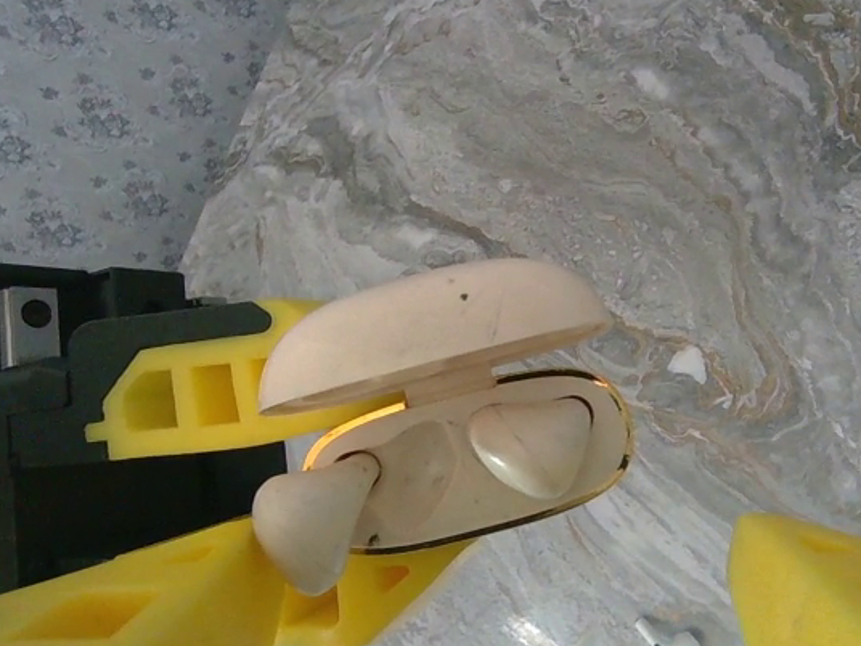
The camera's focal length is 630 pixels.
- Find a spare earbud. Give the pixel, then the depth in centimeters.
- (675, 643), 30.1 centimeters
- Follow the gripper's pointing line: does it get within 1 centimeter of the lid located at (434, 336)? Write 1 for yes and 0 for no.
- 0
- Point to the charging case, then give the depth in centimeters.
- (416, 479), 9.7 centimeters
